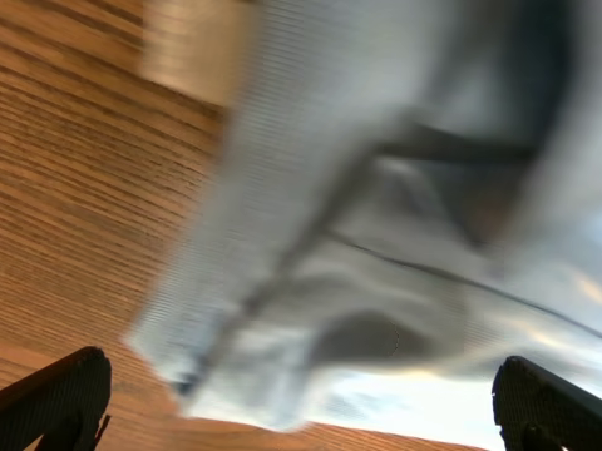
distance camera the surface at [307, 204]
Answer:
about 0.126 m
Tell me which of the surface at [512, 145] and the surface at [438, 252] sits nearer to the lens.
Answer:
the surface at [512, 145]
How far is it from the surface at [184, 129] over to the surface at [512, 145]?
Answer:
about 0.091 m
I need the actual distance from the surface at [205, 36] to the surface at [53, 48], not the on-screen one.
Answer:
about 0.042 m
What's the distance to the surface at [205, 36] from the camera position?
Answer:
about 0.103 m
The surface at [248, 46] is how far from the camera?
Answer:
about 0.103 m
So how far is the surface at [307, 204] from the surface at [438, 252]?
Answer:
about 0.045 m
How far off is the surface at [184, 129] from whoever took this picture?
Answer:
about 0.118 m
